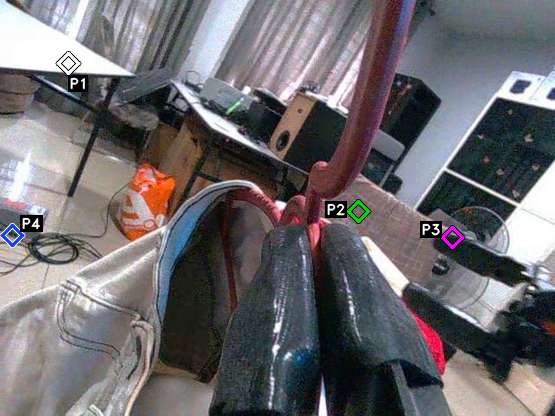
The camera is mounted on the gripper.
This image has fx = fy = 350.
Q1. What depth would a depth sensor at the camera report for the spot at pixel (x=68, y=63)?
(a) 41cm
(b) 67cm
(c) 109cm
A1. c

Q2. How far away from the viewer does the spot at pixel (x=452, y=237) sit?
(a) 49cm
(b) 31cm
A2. b

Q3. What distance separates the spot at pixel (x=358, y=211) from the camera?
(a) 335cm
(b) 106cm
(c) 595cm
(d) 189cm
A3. b

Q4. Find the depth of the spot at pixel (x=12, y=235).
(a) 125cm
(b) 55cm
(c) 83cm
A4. a

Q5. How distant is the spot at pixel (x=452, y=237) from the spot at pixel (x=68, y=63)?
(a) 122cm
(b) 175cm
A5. a

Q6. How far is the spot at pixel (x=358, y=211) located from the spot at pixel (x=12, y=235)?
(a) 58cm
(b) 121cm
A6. b

